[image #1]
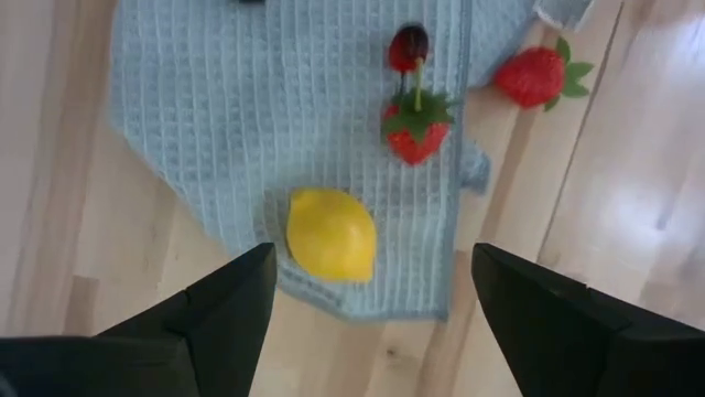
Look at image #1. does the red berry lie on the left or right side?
Right
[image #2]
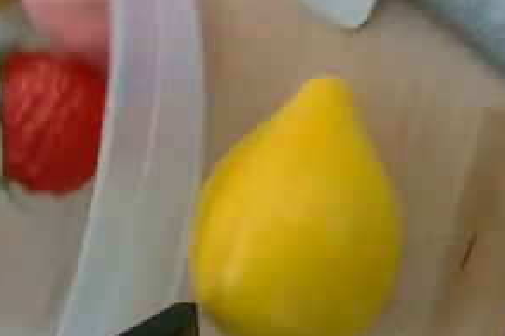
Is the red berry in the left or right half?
Left
